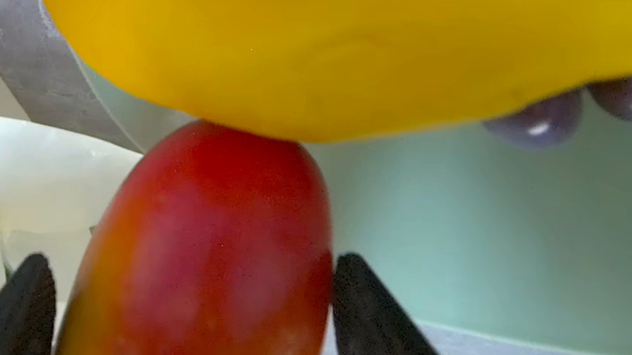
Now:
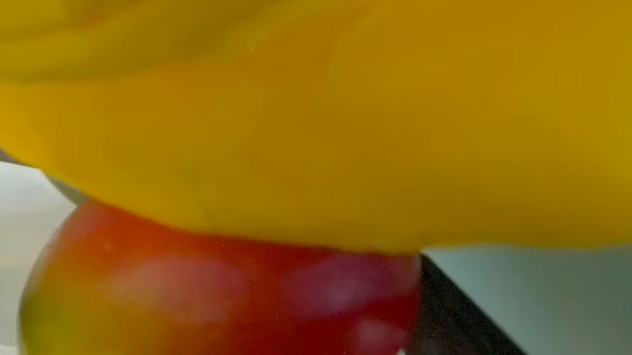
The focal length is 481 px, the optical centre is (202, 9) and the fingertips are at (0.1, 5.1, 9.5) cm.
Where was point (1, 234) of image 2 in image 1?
[50, 199]
